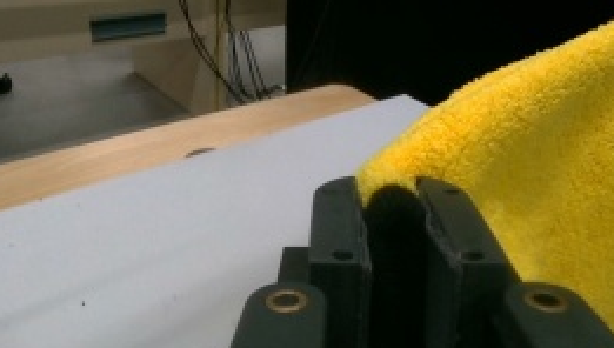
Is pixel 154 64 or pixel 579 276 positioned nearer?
pixel 579 276

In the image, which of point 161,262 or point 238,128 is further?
point 238,128

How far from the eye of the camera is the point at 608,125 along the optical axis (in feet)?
0.500

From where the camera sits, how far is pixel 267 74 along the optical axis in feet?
6.081

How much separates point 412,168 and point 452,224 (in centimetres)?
2.3

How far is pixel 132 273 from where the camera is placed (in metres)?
0.318

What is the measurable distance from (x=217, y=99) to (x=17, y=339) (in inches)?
58.89

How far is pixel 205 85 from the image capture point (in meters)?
1.725

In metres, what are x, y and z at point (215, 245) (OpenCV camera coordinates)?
(-0.062, 0.049, 0.348)

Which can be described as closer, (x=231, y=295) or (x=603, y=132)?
(x=603, y=132)

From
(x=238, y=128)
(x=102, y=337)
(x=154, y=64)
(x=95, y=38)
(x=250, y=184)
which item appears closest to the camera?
(x=102, y=337)

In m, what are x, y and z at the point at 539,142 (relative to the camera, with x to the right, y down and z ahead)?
(0.062, -0.008, 0.132)

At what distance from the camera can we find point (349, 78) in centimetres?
156.6

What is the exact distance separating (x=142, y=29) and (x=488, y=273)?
60.33 inches

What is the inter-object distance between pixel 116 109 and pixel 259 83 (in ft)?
1.659

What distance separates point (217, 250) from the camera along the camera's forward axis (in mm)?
345

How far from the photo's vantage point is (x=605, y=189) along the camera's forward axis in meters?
0.155

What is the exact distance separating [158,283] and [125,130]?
148.1 centimetres

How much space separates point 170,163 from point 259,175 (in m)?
0.075

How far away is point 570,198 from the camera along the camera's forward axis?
0.150 m

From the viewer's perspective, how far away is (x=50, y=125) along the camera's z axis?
5.518 feet

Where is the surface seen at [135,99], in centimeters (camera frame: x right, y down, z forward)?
(-62.0, -26.7, 189.5)

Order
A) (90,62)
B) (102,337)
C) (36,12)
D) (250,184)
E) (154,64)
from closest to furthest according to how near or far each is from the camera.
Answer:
(102,337) < (250,184) < (36,12) < (154,64) < (90,62)
